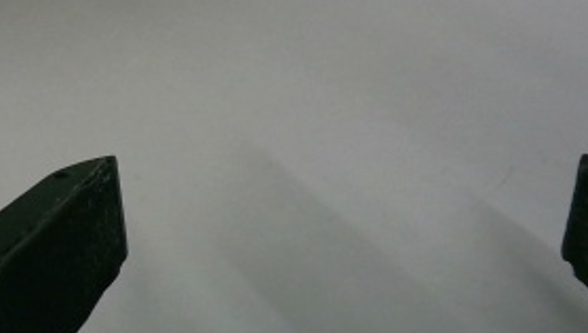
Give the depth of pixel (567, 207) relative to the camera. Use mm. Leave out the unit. 117
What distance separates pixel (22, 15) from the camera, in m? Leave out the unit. 0.182
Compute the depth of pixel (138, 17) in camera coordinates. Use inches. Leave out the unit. 6.7
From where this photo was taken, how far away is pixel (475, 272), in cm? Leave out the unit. 11.4
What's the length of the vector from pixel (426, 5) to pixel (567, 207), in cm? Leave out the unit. 7.8
